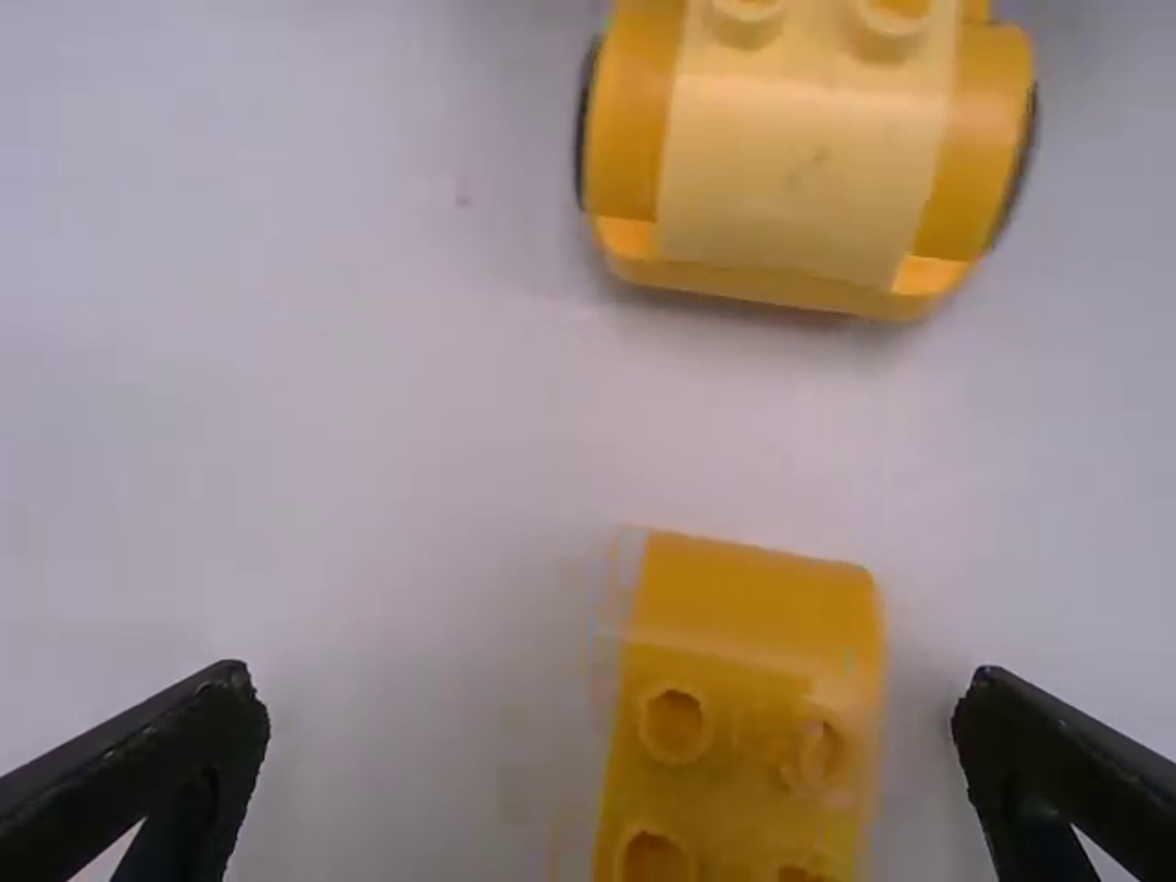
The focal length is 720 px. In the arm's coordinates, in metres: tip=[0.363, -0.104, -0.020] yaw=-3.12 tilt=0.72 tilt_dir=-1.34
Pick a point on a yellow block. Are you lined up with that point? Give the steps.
Yellow block: pixel (735, 737)
Spot straight below the gripper: (607, 708)
Offset right in the image ≈ 0.017 m
Offset up in the image ≈ -0.002 m
Image right, in the arm's axes = (cos(yaw), sin(yaw)) = (cos(-3.12), sin(-3.12)) = (-1.000, -0.022)
Image up, in the arm's axes = (-sin(yaw), cos(yaw)) = (0.022, -1.000)
Move = offset right · image right + offset up · image up = 0.017 · (-1.000, -0.022) + (-0.002) · (0.022, -1.000) = (-0.017, 0.002) m
New position = tip + move = (0.363, -0.104) + (-0.017, 0.002) = (0.346, -0.102) m
Distance to move = √((-0.017)² + 0.002²) = 0.017 m
Lined up (within 0.02 m)? 0.017 < 0.02, so yes
